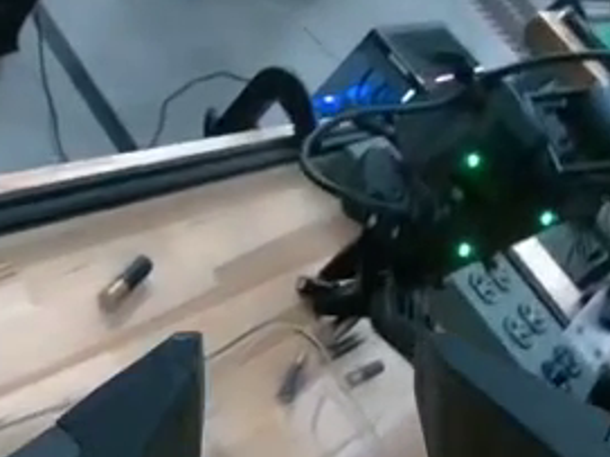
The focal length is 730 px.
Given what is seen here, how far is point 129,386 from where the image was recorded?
8.2cm

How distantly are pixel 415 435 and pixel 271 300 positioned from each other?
15.5 centimetres

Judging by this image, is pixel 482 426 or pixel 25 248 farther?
pixel 25 248

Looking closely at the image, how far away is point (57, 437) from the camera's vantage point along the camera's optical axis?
6.8cm

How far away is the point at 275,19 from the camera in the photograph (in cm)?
281.7

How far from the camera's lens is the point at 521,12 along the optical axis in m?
4.932

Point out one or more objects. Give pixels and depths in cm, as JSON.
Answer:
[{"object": "loose battery", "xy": [127, 282], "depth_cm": 47.4}]

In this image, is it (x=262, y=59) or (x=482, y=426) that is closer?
(x=482, y=426)

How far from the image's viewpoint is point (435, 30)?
7.086 ft

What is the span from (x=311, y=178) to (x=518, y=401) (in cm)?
59.4

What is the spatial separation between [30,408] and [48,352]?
39mm

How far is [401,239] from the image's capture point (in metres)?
0.518

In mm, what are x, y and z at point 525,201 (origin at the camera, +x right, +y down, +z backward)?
(138, -17, -472)

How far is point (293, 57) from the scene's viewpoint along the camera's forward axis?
8.879 feet

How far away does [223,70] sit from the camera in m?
2.381

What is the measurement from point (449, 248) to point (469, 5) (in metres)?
4.125

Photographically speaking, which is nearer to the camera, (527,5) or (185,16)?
(185,16)

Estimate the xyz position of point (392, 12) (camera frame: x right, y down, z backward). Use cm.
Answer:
(41.4, -103.7, -356.0)
